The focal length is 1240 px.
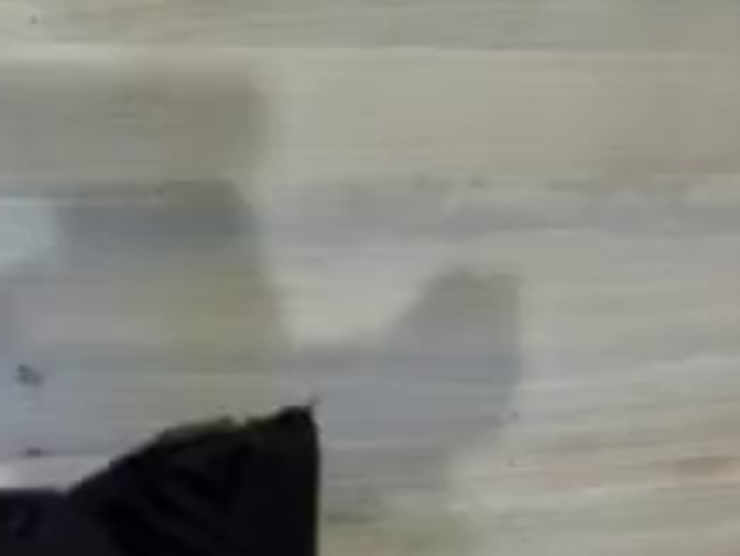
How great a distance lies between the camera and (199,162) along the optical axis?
42.3cm

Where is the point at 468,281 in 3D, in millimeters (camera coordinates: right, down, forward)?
(36, 1, 456)

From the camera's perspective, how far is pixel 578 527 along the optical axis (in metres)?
0.48

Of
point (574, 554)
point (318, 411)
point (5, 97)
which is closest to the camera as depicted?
point (5, 97)

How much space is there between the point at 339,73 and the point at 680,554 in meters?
0.23

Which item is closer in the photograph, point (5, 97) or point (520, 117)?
point (5, 97)

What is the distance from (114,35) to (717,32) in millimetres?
223

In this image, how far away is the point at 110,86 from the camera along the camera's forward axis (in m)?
0.41

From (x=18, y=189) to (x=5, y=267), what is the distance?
26 millimetres

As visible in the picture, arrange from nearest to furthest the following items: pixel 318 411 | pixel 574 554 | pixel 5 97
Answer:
pixel 5 97 < pixel 318 411 < pixel 574 554

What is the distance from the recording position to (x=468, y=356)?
18.08 inches

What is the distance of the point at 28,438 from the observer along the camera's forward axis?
1.363 feet

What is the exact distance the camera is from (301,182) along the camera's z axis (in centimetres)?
43.4

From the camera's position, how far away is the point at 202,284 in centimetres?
42.8

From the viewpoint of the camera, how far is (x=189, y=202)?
0.42m

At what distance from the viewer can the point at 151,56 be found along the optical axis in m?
0.41

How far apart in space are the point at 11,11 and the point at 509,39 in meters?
0.17

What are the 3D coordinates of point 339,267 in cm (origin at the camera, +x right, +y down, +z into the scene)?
(-1.1, -0.3, 44.1)

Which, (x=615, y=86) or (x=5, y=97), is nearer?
(x=5, y=97)

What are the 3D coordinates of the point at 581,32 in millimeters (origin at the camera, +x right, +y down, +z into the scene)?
(76, -88, 459)

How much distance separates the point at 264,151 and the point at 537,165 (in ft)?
0.33

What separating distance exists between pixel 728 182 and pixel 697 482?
0.386 feet
